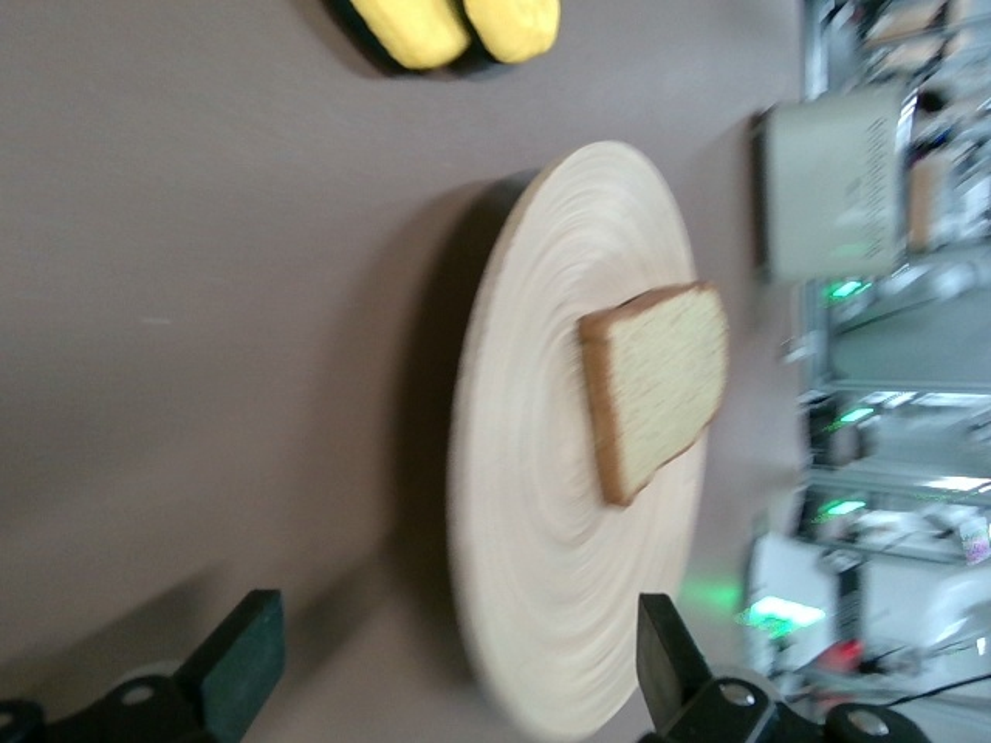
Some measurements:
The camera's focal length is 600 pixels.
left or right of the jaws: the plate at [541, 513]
right
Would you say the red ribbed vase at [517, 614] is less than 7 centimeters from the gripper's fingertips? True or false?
can't see any red ribbed vase
